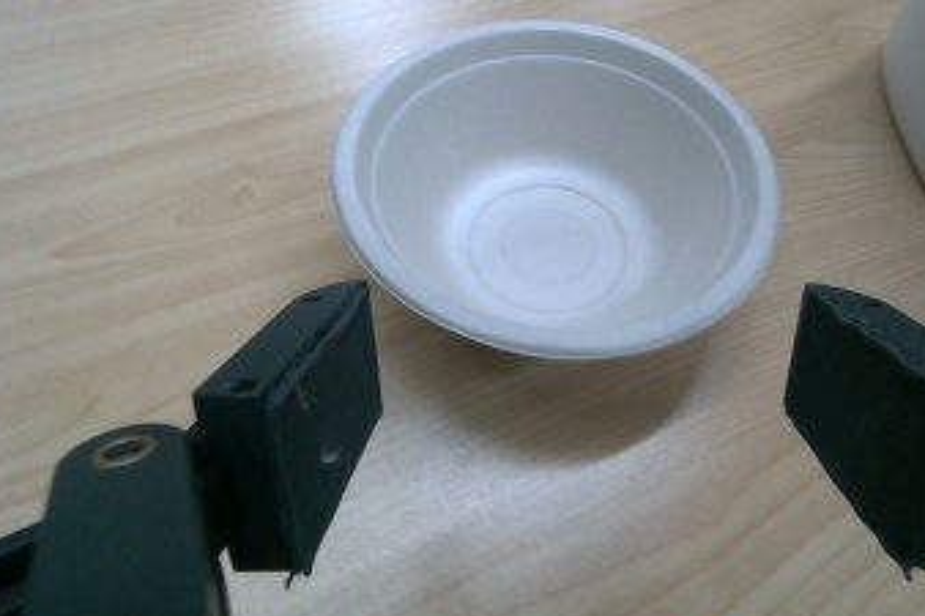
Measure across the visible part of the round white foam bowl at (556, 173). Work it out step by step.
Actual span ≈ 12.8 cm
Edges: (335, 190), (775, 190)
Span in pixels = 775 - 335 = 440 px
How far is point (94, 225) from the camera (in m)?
0.204
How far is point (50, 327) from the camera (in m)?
0.185
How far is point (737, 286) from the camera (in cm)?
15.8
